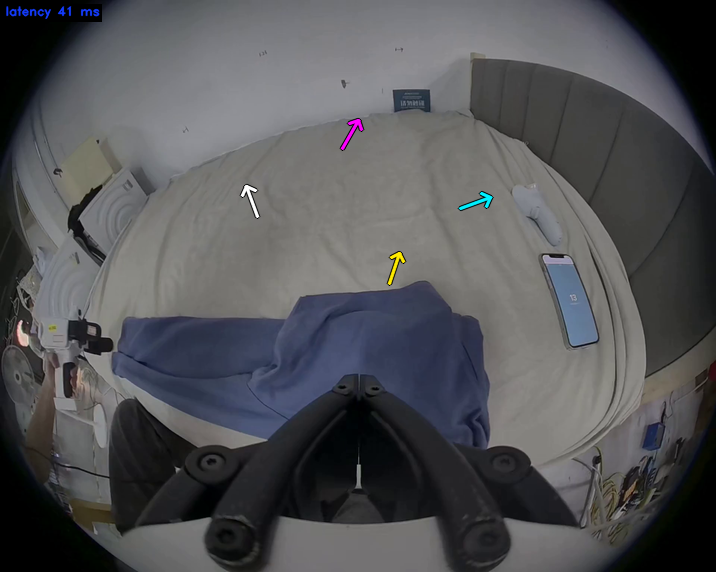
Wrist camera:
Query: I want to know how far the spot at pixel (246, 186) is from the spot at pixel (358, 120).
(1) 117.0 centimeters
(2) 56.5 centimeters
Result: (2)
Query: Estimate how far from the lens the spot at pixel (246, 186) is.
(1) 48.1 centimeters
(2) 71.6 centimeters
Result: (1)
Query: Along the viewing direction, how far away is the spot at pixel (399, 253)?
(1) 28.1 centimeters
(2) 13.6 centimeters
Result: (1)
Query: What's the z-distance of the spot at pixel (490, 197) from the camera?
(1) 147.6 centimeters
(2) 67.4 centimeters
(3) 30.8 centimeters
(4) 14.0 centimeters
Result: (3)
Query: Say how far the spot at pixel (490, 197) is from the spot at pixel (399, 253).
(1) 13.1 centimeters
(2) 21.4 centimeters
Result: (2)
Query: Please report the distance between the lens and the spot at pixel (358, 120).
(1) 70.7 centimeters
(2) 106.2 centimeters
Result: (1)
